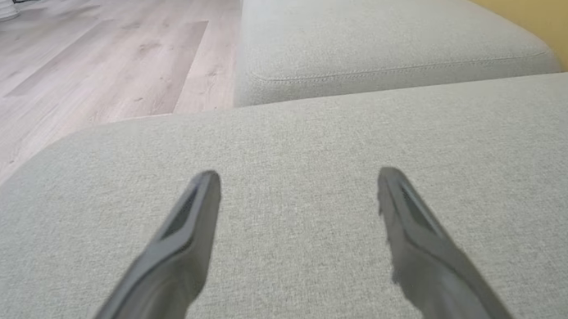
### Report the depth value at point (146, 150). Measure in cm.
approximately 40.9 centimetres

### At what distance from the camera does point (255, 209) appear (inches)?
approximately 12.0 inches

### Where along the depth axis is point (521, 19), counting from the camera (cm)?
approximately 79.8 centimetres

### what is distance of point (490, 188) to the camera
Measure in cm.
approximately 29.2 centimetres

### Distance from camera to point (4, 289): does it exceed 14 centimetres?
yes

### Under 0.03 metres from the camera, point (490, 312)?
no

